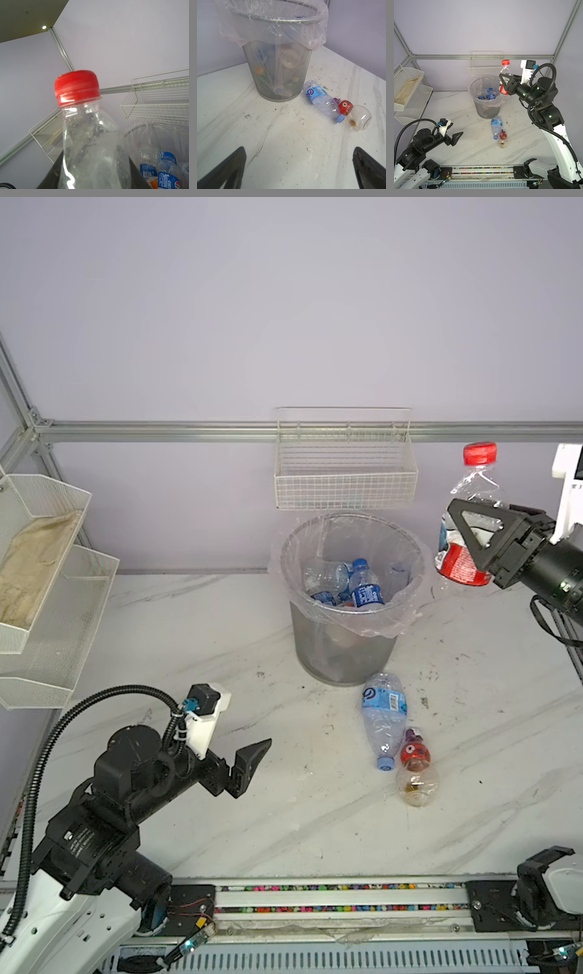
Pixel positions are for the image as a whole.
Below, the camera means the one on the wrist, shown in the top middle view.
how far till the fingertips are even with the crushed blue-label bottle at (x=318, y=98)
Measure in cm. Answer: 28.7
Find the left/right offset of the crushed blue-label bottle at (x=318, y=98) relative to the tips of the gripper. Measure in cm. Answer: right by 7.4
